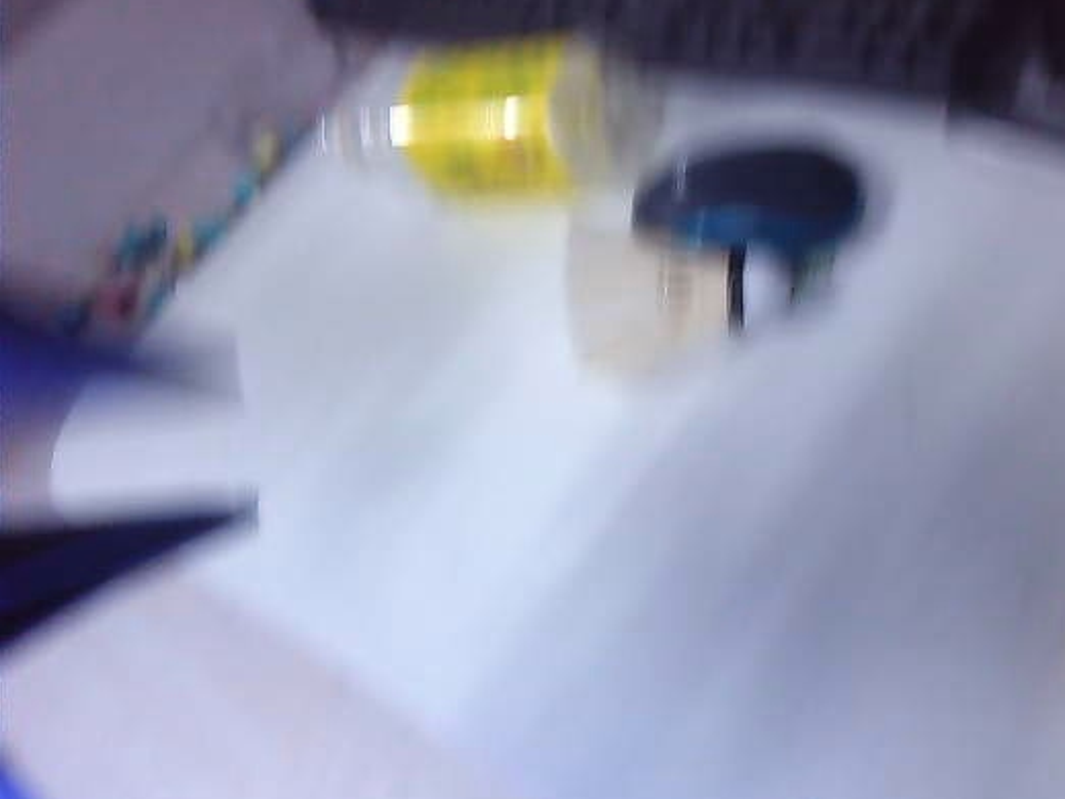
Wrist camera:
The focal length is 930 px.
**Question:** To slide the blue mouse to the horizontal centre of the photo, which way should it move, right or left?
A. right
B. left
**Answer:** B

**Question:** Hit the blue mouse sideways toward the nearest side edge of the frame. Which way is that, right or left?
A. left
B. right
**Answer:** B

